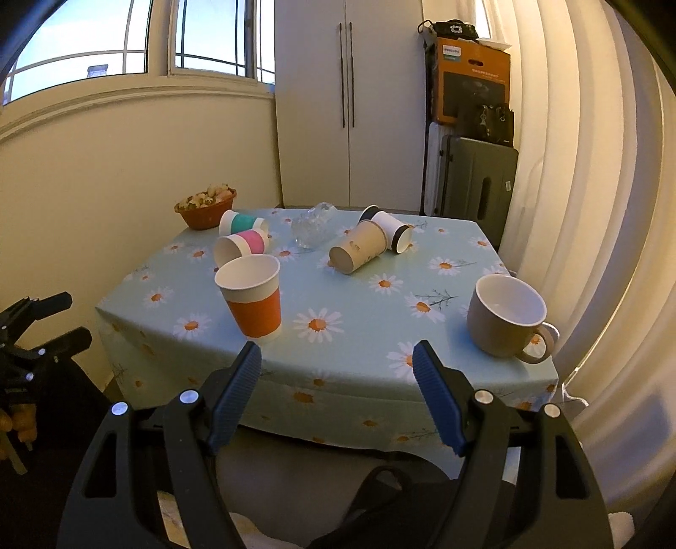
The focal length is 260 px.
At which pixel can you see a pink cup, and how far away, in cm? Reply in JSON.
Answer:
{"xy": [240, 248], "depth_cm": 39.8}

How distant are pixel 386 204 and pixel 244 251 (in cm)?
151.8

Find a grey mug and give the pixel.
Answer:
(508, 315)

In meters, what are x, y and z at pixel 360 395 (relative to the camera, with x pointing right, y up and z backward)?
(0.029, -0.130, -0.276)

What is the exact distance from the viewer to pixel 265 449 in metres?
0.537

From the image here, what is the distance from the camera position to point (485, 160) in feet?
3.226

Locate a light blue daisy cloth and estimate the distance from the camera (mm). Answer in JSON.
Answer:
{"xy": [363, 338], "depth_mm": 310}

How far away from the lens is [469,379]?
9.69 inches

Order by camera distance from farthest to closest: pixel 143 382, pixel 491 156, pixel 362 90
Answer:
pixel 362 90, pixel 491 156, pixel 143 382

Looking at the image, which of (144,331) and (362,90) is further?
(362,90)

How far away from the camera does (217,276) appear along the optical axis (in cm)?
27.0

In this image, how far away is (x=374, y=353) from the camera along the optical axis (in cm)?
29.0

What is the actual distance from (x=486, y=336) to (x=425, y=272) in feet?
0.628

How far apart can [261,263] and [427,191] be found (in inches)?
61.81

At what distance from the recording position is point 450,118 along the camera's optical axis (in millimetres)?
1094

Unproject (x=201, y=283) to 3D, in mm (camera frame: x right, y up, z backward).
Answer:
(-237, -4, -419)

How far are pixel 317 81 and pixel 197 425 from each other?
185.2 cm

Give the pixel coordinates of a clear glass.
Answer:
(312, 230)

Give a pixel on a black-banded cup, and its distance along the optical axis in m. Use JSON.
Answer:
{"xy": [391, 231], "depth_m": 0.455}

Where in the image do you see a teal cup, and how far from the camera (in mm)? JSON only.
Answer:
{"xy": [242, 223], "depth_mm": 499}

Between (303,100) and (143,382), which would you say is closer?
(143,382)

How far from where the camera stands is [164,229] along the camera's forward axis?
0.842 meters

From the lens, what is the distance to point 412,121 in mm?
1378
